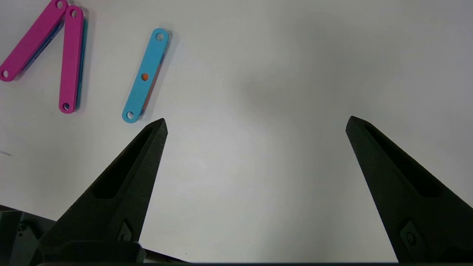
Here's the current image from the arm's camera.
Query: To narrow the gap between the pink strip at <50, 17> and the blue strip at <155, 52> by nudging only the blue strip at <155, 52>, which side of the blue strip at <155, 52> do you touch, right or left, in the camera's view?
a) left b) right
Result: b) right
Query: Is this statement true or false: the blue strip at <155, 52> is not to the left of the pink strip at <50, 17>?
a) true b) false
Result: a) true
